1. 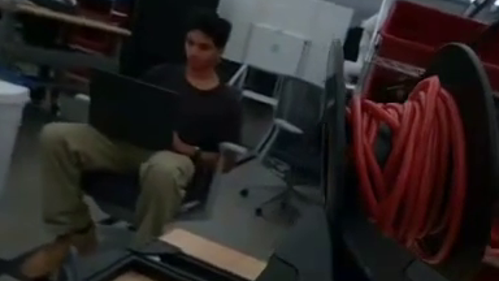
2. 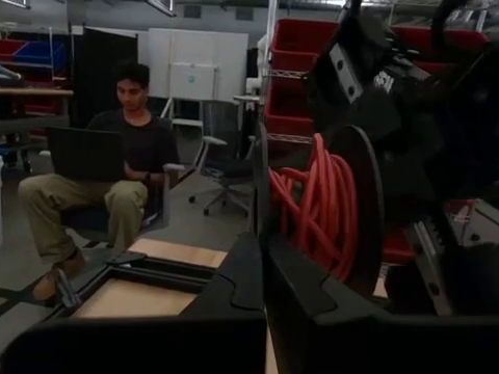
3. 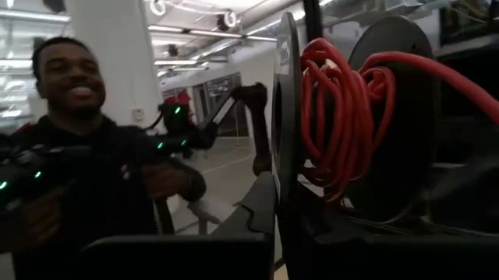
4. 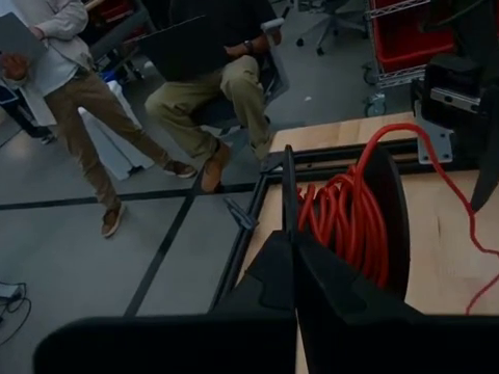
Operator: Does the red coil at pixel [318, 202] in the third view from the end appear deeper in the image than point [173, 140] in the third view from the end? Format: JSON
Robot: {"value": false}
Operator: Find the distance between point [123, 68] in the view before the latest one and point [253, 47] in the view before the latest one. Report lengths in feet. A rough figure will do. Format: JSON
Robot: {"value_ft": 11}
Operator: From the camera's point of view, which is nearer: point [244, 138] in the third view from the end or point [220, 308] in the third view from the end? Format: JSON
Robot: {"value": "point [220, 308] in the third view from the end"}
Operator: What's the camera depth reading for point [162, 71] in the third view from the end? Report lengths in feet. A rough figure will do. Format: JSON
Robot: {"value_ft": 15}
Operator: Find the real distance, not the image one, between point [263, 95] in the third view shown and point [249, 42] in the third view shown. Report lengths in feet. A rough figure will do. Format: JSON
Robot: {"value_ft": 16}
